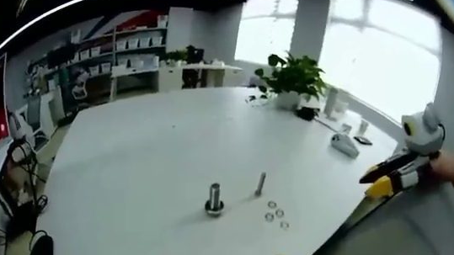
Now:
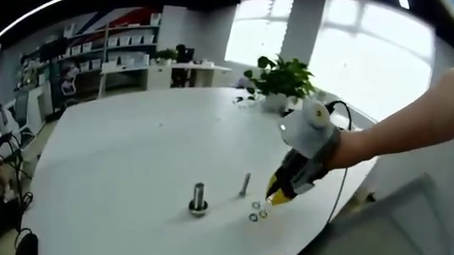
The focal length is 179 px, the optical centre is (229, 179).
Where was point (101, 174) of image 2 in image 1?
[116, 176]
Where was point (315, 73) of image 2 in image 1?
[325, 70]
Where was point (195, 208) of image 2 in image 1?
[212, 208]
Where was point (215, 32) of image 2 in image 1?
[223, 31]
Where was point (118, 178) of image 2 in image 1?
[133, 180]
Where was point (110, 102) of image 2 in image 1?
[122, 105]
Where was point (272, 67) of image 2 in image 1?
[283, 65]
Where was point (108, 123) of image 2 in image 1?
[121, 125]
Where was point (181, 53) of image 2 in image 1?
[191, 54]
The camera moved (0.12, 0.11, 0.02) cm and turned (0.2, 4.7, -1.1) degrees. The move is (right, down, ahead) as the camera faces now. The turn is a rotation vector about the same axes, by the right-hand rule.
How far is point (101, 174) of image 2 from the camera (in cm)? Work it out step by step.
Same point in image 1: (116, 176)
Lens distortion: too large to triangulate
Depth ≈ 36.0 cm
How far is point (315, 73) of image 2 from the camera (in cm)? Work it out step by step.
Same point in image 1: (325, 70)
Lens distortion: too large to triangulate
Depth ≈ 211.4 cm
